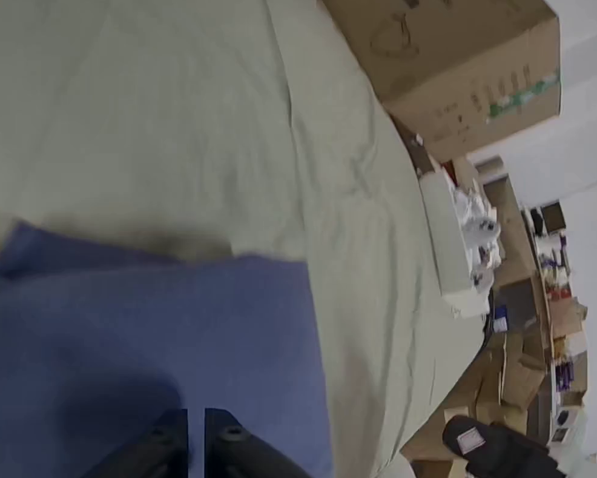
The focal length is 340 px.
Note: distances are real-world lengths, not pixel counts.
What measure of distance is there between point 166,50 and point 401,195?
1.350 ft

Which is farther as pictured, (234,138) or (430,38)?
(430,38)

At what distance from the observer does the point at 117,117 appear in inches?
7.25

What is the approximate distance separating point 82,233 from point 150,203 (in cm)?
4.6

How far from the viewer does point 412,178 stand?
2.107ft

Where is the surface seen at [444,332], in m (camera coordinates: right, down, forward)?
(0.247, 0.144, 0.536)

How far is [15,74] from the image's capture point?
137 millimetres

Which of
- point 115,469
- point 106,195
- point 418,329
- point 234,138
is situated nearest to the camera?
point 115,469

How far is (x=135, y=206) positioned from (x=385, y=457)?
1.095ft

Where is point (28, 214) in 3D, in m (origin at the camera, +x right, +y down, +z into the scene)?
(-0.123, -0.014, 0.125)

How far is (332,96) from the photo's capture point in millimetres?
468

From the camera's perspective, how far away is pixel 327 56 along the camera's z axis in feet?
1.77

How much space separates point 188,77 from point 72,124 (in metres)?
0.12

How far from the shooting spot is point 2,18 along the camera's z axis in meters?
0.14

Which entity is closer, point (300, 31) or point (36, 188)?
point (36, 188)

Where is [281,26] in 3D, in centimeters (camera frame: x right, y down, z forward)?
(-0.6, -30.5, 44.6)

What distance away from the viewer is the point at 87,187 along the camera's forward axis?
6.09 inches

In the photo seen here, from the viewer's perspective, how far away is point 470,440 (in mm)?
258

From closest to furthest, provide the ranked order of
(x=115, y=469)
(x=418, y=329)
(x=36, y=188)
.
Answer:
1. (x=115, y=469)
2. (x=36, y=188)
3. (x=418, y=329)

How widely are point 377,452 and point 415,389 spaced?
120 mm

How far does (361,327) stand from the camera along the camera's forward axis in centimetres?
31.9

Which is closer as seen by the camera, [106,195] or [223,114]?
[106,195]

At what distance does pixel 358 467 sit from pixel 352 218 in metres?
0.24
